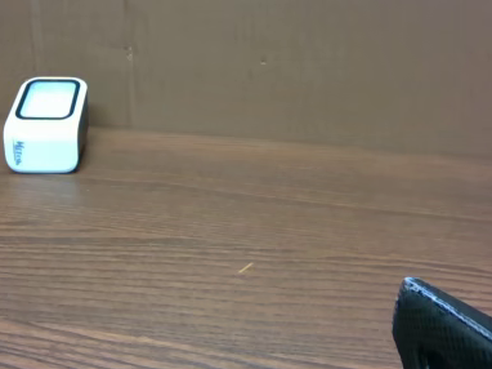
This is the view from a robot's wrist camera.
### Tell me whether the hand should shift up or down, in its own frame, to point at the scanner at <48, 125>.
Down.

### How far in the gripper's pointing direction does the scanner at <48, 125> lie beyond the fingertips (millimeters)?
~397 mm.

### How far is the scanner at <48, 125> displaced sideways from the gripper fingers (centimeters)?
Left: 17.4 cm.

